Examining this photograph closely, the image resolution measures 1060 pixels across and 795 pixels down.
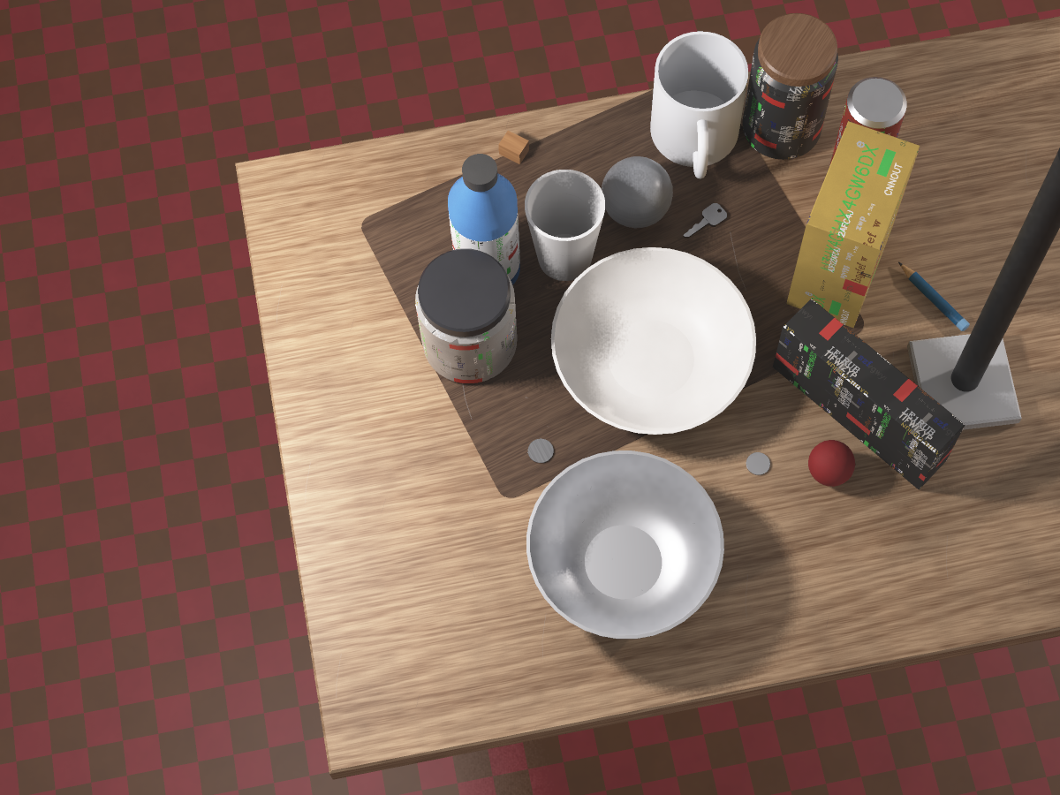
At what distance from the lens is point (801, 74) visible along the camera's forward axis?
1.69 metres

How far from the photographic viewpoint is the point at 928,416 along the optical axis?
63.78 inches

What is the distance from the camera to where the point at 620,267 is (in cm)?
173.9

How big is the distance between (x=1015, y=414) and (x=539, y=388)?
0.43 metres

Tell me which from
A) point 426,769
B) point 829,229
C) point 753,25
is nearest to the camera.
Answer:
point 829,229

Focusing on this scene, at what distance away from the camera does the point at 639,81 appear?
273.0 centimetres

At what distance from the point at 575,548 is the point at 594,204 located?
1.020 ft

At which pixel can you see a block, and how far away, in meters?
[513, 147], 1.810 meters

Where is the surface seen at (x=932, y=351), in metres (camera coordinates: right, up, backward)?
(0.366, 0.042, -1.726)

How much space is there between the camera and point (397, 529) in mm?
1686

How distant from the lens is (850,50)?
9.001ft

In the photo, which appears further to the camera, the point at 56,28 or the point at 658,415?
the point at 56,28

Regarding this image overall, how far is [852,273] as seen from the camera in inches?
65.32

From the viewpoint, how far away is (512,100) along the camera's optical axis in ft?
8.93

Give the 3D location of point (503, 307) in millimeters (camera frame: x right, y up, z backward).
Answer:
(-23, 77, -1641)

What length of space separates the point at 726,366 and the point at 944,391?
197mm

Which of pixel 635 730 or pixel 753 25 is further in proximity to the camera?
pixel 753 25
